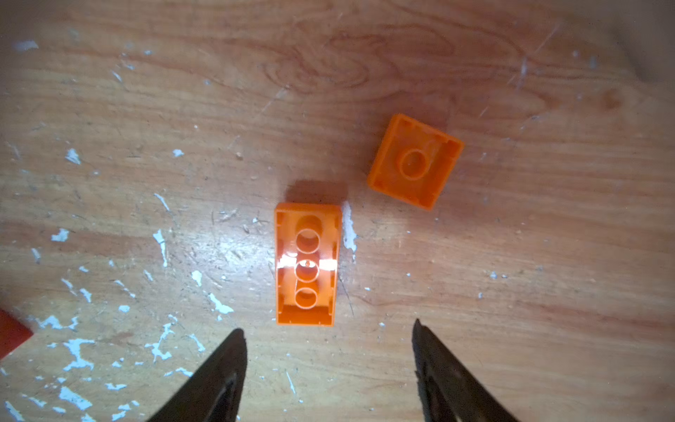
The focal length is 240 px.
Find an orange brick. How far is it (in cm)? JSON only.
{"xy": [308, 224], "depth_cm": 11.6}
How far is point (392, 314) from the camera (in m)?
0.149
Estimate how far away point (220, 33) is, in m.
0.101
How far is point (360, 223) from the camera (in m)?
0.129
